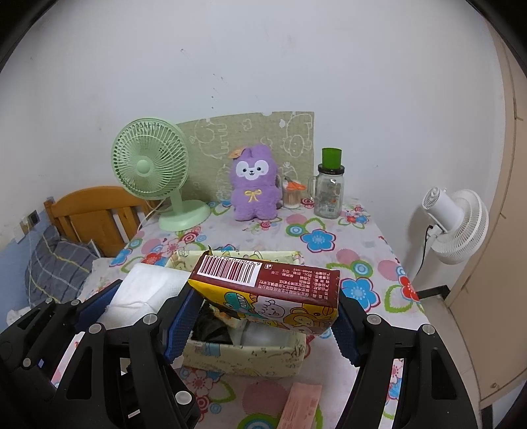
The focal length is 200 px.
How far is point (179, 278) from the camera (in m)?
0.124
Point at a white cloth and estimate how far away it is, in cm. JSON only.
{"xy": [147, 286], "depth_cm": 11.4}
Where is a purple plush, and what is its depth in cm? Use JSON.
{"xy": [255, 197], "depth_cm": 53.2}
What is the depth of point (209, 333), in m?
0.230
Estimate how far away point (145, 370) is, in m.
0.045
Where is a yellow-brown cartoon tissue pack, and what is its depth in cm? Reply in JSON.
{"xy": [275, 294], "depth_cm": 8.4}
